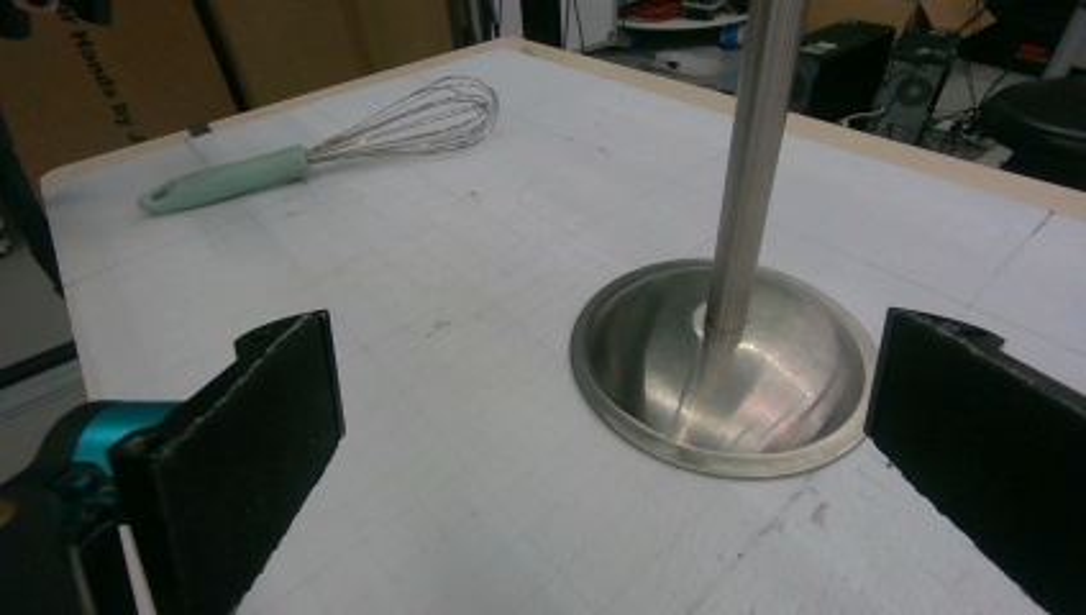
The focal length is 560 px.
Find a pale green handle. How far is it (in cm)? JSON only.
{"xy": [213, 185], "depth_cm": 43.6}
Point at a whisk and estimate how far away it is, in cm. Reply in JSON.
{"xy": [439, 121], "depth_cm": 53.5}
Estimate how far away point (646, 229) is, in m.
0.36
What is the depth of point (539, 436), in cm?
24.3
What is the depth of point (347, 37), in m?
1.82
